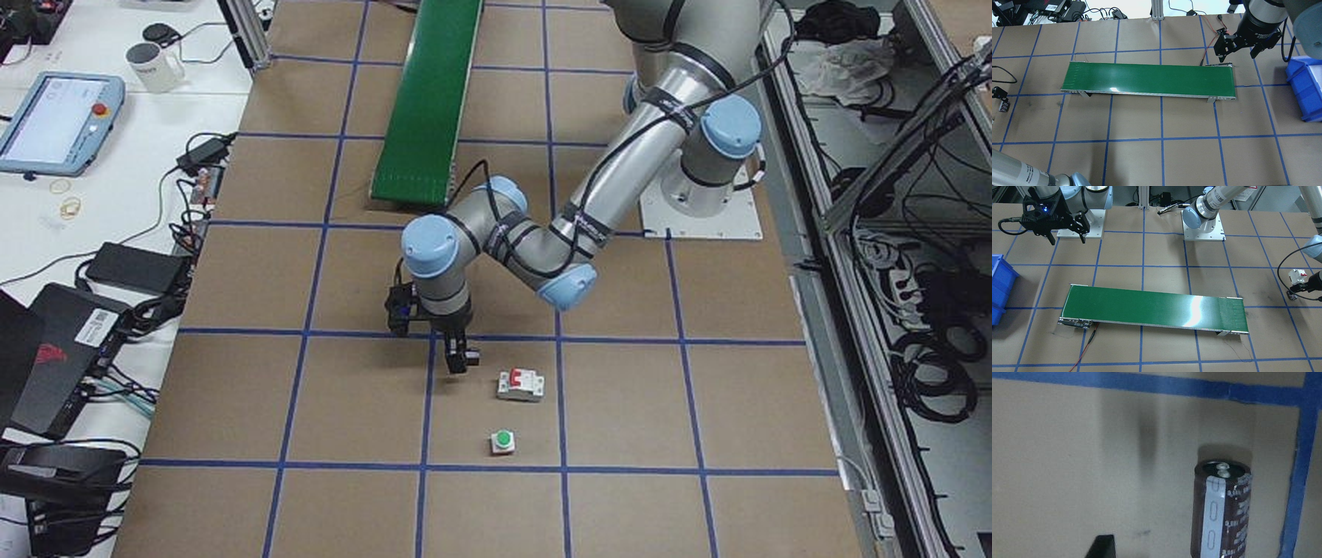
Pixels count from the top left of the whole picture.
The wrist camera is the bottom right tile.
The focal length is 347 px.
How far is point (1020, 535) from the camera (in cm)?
22.0
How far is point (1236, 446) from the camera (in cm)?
19.1
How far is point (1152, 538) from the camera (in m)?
0.21
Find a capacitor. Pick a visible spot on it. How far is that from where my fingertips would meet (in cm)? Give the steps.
Where the fingertips would meet: pixel (1218, 541), depth ≈ 16.0 cm
Capacitor: pixel (1222, 514), depth ≈ 16.8 cm
Ahead = object depth - fingertip depth = 16.8 - 16.0 = 0.8 cm
Right of the fingertips ≈ 0.3 cm
Down from the fingertips ≈ -1.0 cm
Distance = √(ahead² + right² + down²) = √(0.8² + 0.3² + (-1.0)²) = 1.3 cm
